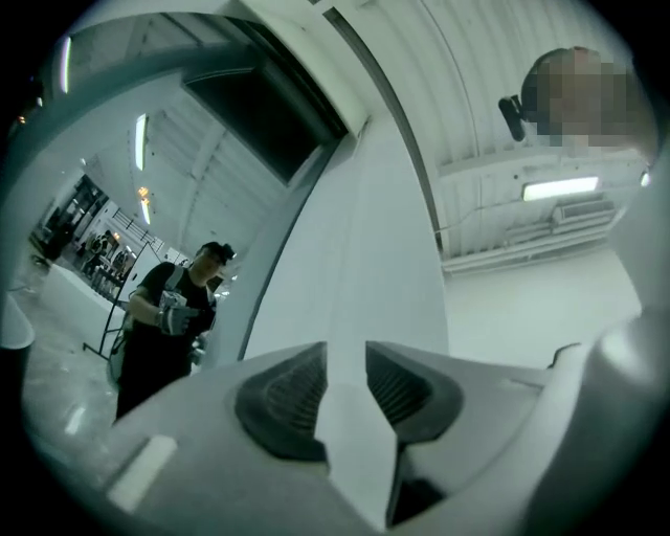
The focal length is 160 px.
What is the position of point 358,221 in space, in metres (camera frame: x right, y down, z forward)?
(0.034, -0.087, 0.292)

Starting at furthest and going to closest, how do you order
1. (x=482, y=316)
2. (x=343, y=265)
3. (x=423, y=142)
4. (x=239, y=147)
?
(x=482, y=316)
(x=239, y=147)
(x=423, y=142)
(x=343, y=265)

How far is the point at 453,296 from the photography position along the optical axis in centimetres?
198.8

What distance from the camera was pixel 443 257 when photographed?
2018 millimetres

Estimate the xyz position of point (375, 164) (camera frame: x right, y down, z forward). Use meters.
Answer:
(0.099, -0.292, 0.399)

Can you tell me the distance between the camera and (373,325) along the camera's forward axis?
0.576ft

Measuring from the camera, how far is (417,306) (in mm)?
160

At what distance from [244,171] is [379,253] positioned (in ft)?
7.246

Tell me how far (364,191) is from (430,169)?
1.251 meters

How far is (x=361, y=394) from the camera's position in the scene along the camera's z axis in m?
0.139

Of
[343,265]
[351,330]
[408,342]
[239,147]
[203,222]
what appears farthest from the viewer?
[203,222]

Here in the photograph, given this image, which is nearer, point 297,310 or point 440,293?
point 440,293

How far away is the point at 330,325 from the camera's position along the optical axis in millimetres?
207

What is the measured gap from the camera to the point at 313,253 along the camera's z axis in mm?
315

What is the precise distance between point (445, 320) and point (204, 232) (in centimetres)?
397.0

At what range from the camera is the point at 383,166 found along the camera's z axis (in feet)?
1.212

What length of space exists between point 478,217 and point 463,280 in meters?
0.958

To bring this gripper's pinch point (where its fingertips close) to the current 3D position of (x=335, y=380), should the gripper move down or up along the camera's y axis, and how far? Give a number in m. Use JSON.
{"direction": "down", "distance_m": 0.080}

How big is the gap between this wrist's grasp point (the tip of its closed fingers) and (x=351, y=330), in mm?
82

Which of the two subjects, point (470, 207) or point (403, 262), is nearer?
point (403, 262)

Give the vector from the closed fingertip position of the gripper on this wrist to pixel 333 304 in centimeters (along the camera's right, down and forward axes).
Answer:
(-1.8, 0.1, 11.2)

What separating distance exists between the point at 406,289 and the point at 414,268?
0.099 ft

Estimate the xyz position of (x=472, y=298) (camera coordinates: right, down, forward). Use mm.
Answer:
(1866, 455, 1820)

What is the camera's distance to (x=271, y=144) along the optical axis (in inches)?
24.78

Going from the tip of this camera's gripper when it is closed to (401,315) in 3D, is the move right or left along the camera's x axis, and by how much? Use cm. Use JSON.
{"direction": "right", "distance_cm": 5.9}

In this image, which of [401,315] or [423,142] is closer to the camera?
[401,315]

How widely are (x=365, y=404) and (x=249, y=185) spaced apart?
2.410 m
